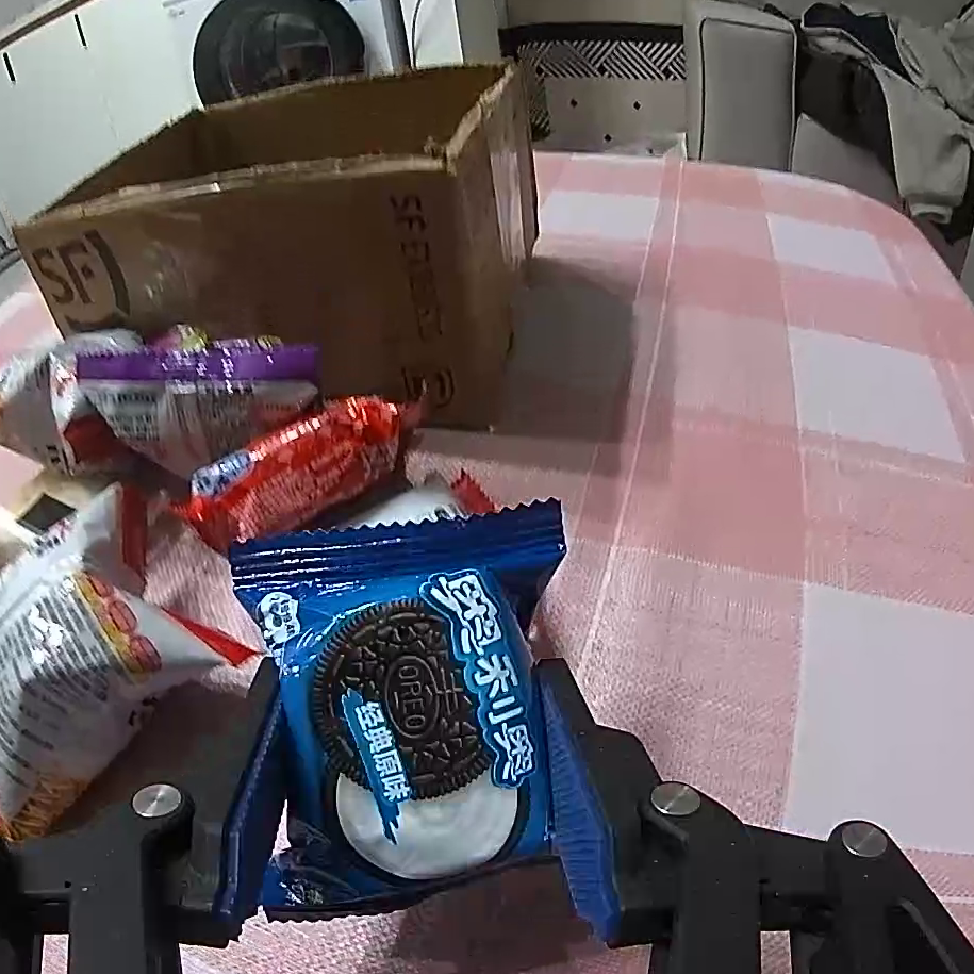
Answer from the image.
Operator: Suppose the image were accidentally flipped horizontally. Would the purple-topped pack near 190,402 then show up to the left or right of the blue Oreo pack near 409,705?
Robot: right
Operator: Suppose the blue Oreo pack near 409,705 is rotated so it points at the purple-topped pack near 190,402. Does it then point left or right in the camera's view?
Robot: left
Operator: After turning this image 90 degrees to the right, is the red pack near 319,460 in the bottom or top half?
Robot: top
